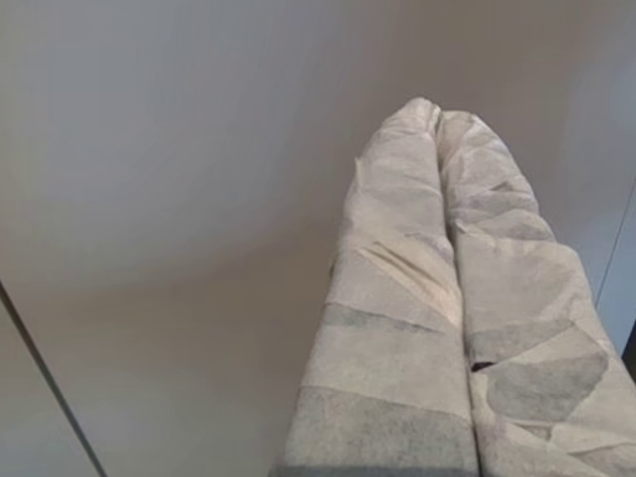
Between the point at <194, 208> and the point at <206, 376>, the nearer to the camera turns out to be the point at <194, 208>.
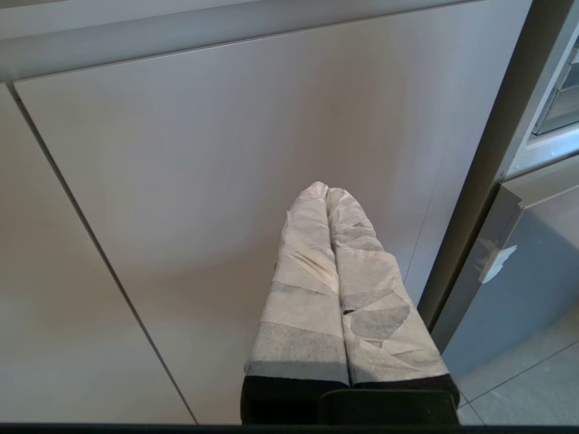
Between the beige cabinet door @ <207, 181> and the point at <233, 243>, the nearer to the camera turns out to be the beige cabinet door @ <207, 181>.
